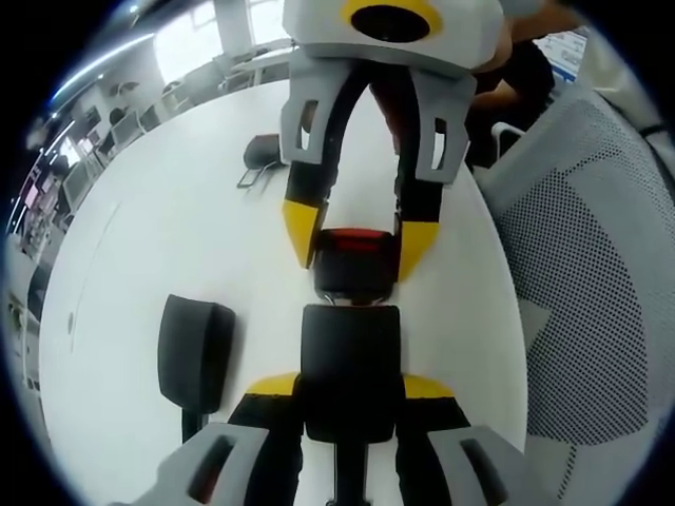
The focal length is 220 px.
Which is closest to the camera between the point at (418, 277) and the point at (219, 382)? the point at (219, 382)
The point at (189, 259) or the point at (290, 116): which one is farther away from the camera? the point at (189, 259)
Distance between the point at (294, 332) and the point at (189, 259) please ~11.8 cm
Give the depth of the point at (438, 388) relative to the camera. ~8.1 cm
Depth of the point at (294, 332) from the viewer? ~13.6 cm
From where this photo was taken, how far away is the point at (446, 355)? ~12.6 cm
